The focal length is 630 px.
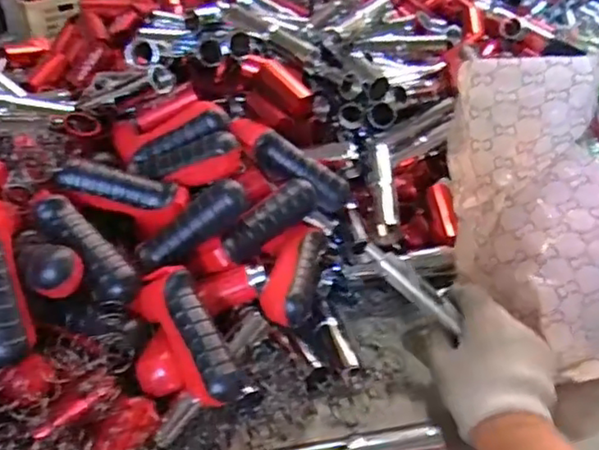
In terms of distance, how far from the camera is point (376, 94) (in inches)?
27.74

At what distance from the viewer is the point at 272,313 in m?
0.506

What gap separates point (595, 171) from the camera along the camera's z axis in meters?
0.514

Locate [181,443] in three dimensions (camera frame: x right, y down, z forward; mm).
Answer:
(-89, 166, 476)

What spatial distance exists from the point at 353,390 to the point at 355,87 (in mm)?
330

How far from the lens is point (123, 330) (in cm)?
49.5

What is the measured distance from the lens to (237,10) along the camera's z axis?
75.1 cm

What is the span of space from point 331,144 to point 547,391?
1.063ft

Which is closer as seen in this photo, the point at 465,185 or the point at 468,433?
the point at 468,433

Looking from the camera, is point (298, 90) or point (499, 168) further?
point (298, 90)

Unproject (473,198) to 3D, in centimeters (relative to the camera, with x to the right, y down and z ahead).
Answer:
(15.2, -2.3, 54.8)

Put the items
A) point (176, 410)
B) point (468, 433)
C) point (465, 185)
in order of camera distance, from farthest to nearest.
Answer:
point (465, 185), point (176, 410), point (468, 433)

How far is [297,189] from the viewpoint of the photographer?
0.563 metres

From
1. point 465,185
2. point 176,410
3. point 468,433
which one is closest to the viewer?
point 468,433

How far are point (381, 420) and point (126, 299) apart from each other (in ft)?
0.729

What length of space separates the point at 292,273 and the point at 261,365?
0.261 ft

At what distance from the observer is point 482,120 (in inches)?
21.44

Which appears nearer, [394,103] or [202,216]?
[202,216]

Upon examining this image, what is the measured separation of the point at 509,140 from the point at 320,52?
0.254 meters

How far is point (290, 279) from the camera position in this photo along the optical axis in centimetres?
52.1

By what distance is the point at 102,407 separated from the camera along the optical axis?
419mm

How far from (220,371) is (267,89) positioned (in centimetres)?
31.7

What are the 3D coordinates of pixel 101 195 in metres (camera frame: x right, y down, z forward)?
(-0.170, -0.026, 0.537)
